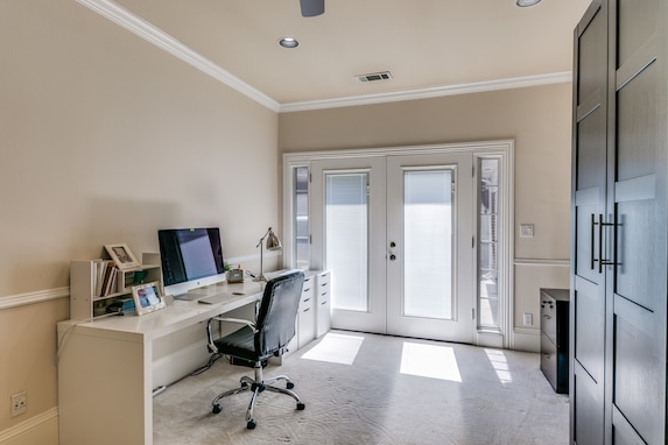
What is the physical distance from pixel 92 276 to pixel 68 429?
87cm

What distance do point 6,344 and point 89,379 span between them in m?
0.44

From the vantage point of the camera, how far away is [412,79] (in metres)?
3.63

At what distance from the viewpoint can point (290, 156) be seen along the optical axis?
4425mm

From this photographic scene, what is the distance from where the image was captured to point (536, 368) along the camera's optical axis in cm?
321

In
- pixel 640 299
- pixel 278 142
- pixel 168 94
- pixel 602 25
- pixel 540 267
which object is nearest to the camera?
pixel 640 299

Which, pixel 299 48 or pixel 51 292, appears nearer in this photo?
pixel 51 292

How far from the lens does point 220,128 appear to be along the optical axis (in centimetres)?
351

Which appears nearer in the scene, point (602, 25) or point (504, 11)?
point (602, 25)

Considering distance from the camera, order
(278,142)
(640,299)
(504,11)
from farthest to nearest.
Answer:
(278,142)
(504,11)
(640,299)

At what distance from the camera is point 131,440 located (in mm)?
1941

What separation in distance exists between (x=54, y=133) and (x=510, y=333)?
13.4 feet

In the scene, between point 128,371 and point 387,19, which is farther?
point 387,19

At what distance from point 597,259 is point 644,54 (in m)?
0.81

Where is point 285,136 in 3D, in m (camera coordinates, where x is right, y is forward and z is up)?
(-0.60, 4.49, 1.06)

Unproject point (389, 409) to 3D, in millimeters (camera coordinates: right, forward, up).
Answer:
(391, 2541, -1300)

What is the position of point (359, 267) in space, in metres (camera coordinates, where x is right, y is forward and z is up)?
(0.30, 4.23, -0.52)

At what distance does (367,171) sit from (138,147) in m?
2.34

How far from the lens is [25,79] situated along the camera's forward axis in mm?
1983

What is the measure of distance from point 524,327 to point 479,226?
43.3 inches

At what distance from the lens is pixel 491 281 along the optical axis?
3.78m

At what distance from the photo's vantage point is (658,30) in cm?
112

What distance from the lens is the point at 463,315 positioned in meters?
3.81
